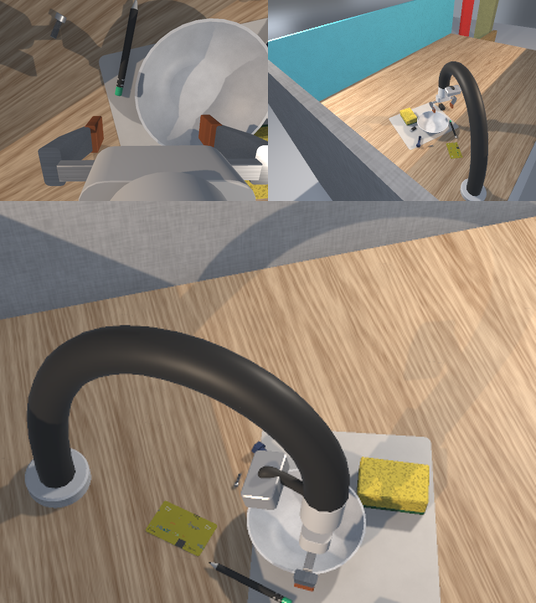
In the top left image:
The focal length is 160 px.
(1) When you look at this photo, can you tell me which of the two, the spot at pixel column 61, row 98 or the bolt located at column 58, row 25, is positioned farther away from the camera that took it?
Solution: spot at pixel column 61, row 98
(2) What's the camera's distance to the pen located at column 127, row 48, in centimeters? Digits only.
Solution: 20.8
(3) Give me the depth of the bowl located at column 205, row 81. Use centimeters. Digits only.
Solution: 21.7
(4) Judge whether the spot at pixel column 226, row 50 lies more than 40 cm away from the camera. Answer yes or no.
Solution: no
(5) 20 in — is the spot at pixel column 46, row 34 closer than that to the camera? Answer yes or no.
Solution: yes
